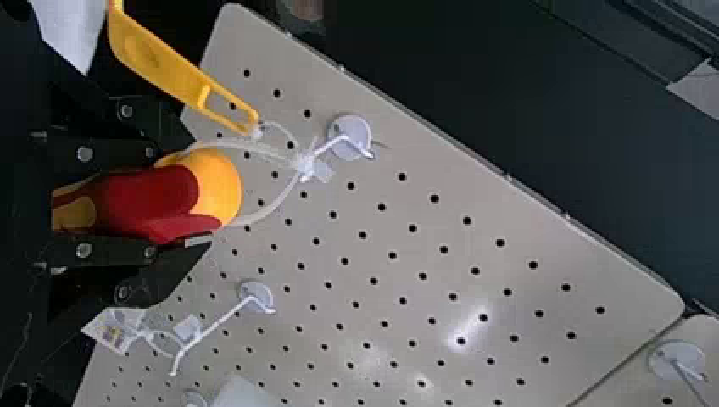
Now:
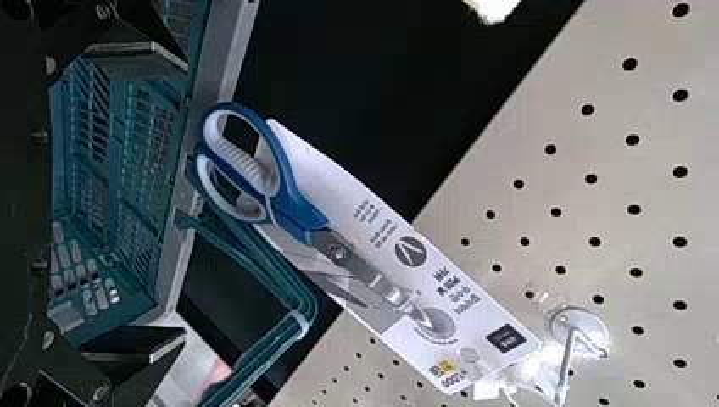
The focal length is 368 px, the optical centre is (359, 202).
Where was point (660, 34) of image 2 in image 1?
[241, 87]
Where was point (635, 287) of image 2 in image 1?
[276, 258]
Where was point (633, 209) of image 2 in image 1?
[260, 202]
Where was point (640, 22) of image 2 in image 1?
[230, 79]
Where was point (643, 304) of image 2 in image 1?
[284, 269]
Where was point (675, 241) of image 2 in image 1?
[286, 222]
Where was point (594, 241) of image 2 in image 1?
[247, 228]
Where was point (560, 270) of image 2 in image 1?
[235, 252]
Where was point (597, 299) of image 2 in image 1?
[260, 270]
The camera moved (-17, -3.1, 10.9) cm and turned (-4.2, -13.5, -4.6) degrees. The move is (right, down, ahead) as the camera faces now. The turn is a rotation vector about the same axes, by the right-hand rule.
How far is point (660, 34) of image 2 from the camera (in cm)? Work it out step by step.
Same point in image 1: (241, 87)
Lens distortion: small
Corrected for the turn = (241, 87) rotated by (4.2, 13.5, 4.6) degrees = (340, 57)
Shift in x = 340 − 660 = -320 px
Pixels from centre = 340 − 359 = -19 px
Depth = (focal length × move right − pixels from centre × move ahead) / shift = (368 × (-17) − (-19) × 10.9) / (-320) = (-6256 − (-207.1)) / (-320) = -6048.9 / (-320) = 18.9 cm
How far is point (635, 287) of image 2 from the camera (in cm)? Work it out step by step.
Same point in image 1: (276, 258)
Lens distortion: small
Corrected for the turn = (276, 258) rotated by (4.2, 13.5, 4.6) degrees = (361, 226)
Shift in x = 361 − 635 = -274 px
Pixels from centre = 361 − 359 = 2 px
Depth = (focal length × move right − pixels from centre × move ahead) / shift = (368 × (-17) − 2 × 10.9) / (-274) = (-6256 − 21.8) / (-274) = -6277.8 / (-274) = 22.9 cm
